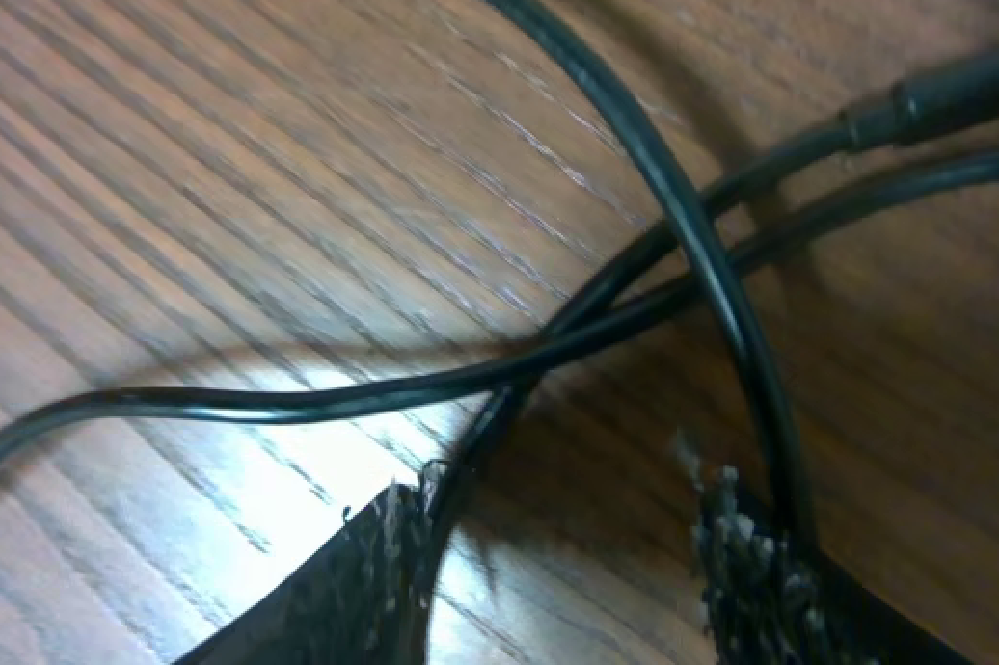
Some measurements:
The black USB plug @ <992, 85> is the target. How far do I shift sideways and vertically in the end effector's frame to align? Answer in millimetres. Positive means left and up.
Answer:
[-60, 65]
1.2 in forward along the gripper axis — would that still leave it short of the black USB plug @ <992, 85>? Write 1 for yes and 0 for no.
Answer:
0
